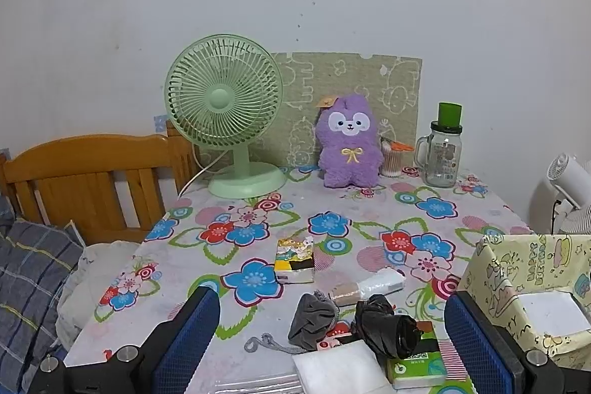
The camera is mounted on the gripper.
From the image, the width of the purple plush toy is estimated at 5.0 inches.
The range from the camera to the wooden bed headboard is 27.2 inches.
